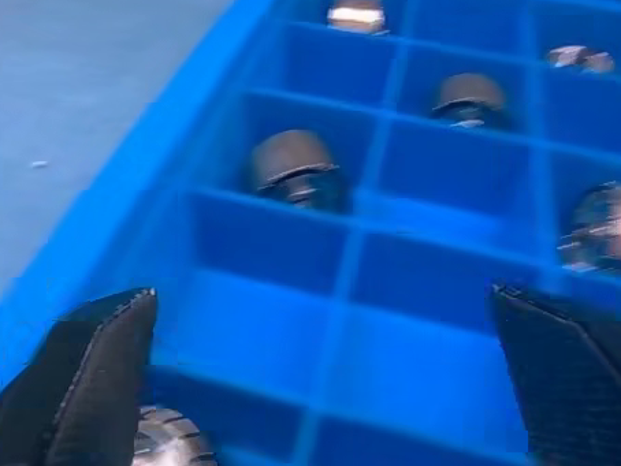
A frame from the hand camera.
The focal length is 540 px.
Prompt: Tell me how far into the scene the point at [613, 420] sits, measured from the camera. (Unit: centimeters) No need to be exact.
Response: 7 centimeters.

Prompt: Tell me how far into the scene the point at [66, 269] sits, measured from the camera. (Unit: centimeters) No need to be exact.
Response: 12 centimeters.

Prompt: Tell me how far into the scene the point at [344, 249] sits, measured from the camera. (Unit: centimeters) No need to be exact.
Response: 16 centimeters.

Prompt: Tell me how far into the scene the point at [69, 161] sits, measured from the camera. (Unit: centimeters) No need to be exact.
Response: 23 centimeters.

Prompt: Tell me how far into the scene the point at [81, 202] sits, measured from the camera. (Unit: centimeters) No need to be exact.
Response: 13 centimeters.

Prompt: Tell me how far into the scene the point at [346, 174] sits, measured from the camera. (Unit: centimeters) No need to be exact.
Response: 20 centimeters.

